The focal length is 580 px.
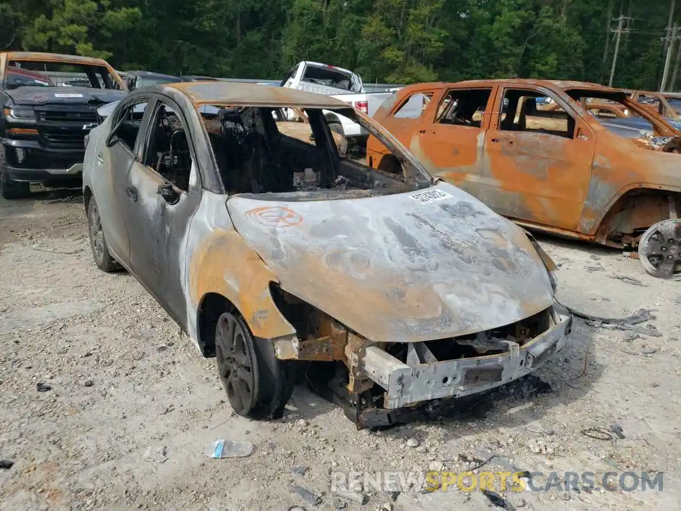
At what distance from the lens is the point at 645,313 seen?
4.85m

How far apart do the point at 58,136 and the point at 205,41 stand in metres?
31.6

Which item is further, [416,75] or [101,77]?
[416,75]

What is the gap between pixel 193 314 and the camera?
339 cm

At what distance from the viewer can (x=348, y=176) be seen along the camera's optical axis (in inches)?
185

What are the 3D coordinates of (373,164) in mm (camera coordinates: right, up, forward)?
(391, 1066, 6840)

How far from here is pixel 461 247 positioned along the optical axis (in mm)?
3309

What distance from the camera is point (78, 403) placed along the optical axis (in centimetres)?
333

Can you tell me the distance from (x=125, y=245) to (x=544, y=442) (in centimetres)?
320

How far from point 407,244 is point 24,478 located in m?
2.19

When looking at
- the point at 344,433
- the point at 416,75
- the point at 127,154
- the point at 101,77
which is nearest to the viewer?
the point at 344,433

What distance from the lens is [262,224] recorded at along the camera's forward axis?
10.3ft

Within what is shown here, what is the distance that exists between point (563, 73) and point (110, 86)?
4708cm

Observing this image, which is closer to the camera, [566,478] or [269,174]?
[566,478]

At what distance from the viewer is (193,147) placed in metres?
3.59

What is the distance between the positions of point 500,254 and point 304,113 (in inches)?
86.0

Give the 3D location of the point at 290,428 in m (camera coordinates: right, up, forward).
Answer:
(-0.27, -0.94, 3.15)

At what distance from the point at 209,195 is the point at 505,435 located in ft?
6.96

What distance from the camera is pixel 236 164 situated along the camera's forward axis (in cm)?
448

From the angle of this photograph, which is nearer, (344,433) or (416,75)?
(344,433)

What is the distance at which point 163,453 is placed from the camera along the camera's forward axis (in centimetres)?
292

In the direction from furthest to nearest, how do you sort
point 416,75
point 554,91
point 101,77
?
point 416,75 > point 101,77 > point 554,91

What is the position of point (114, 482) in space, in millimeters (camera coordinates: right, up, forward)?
(-1053, -1056, 2709)
